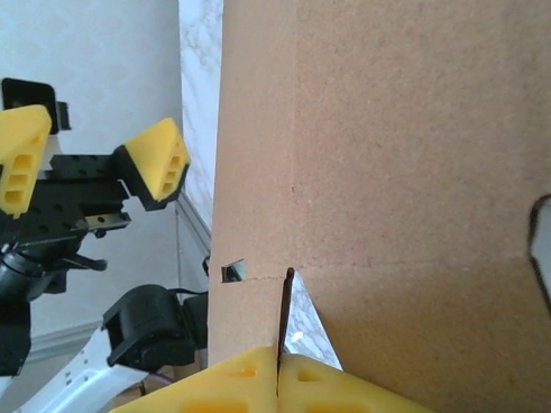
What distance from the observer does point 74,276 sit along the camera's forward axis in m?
0.76

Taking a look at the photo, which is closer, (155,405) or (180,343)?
(155,405)

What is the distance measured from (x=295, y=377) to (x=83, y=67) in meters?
0.64

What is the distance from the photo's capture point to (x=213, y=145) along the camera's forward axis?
1.784 feet

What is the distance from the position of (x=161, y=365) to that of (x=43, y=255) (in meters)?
0.20

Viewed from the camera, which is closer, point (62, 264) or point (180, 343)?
point (62, 264)

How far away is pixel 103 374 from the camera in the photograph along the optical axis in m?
0.45

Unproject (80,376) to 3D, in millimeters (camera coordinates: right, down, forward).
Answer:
(-202, 176, 456)

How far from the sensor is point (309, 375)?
0.08 metres

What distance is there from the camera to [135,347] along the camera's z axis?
0.45m

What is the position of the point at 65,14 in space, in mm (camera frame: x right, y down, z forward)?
(-278, -255, 577)

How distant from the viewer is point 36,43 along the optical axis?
576mm

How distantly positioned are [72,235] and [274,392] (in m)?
0.27

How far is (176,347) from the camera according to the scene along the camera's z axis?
1.533 ft

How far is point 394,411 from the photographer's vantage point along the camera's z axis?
0.217 feet

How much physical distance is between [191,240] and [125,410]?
2.218ft

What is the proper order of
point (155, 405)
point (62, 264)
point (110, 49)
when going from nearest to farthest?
1. point (155, 405)
2. point (62, 264)
3. point (110, 49)

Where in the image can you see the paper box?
[422, 98]
